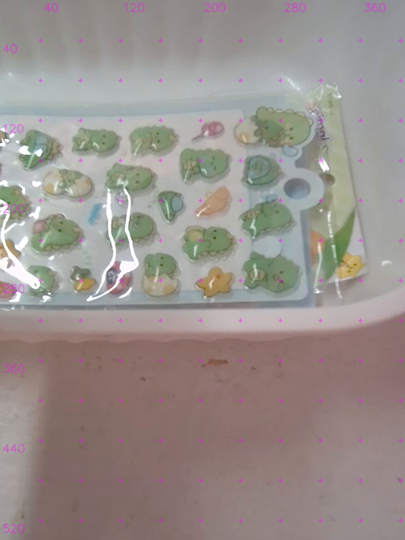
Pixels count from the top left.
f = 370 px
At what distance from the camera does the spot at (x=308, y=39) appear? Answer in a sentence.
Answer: The range from the camera to the spot at (x=308, y=39) is 18.9 cm.
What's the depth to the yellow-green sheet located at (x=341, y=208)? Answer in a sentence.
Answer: The distance from the camera to the yellow-green sheet located at (x=341, y=208) is 16.4 cm.
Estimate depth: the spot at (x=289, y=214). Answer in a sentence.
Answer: From the lens, the spot at (x=289, y=214) is about 16.3 cm away.
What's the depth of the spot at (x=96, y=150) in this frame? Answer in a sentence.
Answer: The z-distance from the camera to the spot at (x=96, y=150) is 17.4 cm.
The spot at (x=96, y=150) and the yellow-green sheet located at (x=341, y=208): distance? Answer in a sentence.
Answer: From the spot at (x=96, y=150) to the yellow-green sheet located at (x=341, y=208) it is 10.3 cm.
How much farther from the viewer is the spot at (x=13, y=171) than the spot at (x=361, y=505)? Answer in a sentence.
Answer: Seen from the camera, the spot at (x=13, y=171) lies further off than the spot at (x=361, y=505) by about 4.0 cm.
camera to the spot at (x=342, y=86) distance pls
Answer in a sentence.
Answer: Looking through the camera, the spot at (x=342, y=86) is about 18.7 cm away.
